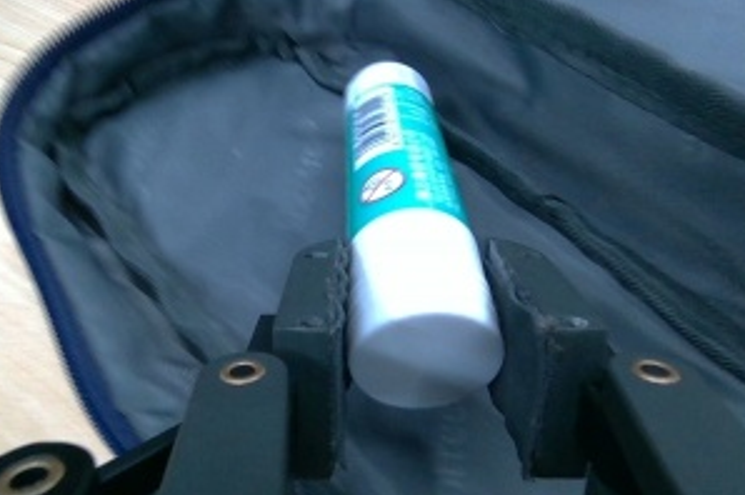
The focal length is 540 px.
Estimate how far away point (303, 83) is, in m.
0.18
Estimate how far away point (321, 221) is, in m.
0.15
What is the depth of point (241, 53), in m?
0.18
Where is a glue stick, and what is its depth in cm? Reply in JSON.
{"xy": [426, 353], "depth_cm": 8.6}
